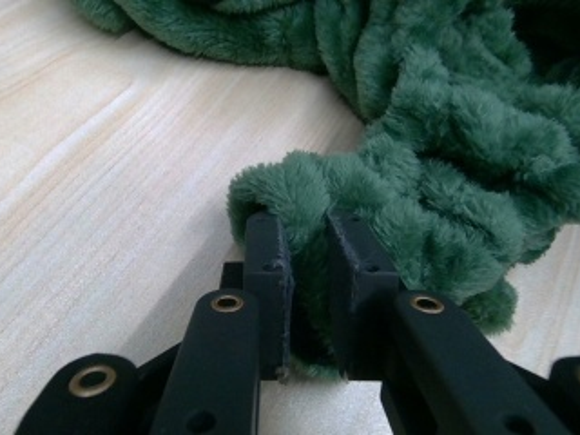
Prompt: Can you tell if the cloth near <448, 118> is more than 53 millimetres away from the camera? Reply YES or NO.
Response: YES

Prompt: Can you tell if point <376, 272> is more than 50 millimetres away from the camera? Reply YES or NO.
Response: YES

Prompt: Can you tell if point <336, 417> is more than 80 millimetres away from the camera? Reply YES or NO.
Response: YES

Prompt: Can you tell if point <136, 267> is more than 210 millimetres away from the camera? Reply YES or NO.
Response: NO

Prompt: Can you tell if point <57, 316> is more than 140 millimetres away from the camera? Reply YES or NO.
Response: NO

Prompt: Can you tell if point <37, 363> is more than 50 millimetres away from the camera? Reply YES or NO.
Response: YES

